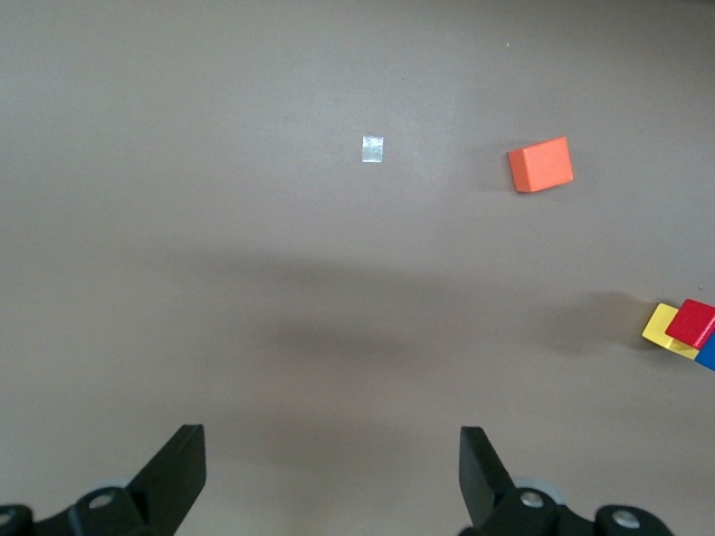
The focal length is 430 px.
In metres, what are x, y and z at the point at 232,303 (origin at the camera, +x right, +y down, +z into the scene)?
(-0.163, 0.039, 0.551)

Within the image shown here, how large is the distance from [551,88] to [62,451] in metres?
0.790

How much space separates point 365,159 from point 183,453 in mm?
435

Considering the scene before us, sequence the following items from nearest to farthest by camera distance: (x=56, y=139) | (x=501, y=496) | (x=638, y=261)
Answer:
(x=501, y=496), (x=56, y=139), (x=638, y=261)

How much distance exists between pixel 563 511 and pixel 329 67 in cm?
49.9

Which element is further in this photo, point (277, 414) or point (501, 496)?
point (277, 414)

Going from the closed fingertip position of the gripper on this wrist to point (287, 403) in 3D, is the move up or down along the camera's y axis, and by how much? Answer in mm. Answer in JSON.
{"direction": "down", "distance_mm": 113}

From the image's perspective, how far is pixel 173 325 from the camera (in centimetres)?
55.6

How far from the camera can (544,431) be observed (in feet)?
1.948

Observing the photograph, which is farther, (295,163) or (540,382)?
(540,382)

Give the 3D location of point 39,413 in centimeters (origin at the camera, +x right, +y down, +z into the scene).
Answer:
(-43.3, 19.0, 57.8)

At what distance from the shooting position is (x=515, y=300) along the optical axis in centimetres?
55.5

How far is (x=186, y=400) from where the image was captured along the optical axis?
0.577 metres

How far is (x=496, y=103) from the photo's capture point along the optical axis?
0.506 m

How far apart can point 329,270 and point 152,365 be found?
26.6 centimetres

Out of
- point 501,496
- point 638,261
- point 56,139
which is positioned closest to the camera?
point 501,496

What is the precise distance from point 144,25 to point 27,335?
413 mm

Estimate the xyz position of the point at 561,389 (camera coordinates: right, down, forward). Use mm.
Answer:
(271, 157, 581)

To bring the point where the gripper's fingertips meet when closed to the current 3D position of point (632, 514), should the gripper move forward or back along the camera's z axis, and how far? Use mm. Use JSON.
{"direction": "back", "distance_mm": 69}

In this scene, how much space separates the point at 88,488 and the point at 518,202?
2.289 feet

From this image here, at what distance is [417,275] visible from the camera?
54.7 centimetres

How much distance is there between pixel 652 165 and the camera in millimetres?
523

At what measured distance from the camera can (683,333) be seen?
1.638 ft

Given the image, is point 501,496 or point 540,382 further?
point 540,382

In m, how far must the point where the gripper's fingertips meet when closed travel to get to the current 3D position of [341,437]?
0.457

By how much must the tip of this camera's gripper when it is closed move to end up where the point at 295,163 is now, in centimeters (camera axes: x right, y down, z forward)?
(-6.8, -19.3, 35.3)

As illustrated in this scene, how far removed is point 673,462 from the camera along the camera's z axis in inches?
23.89
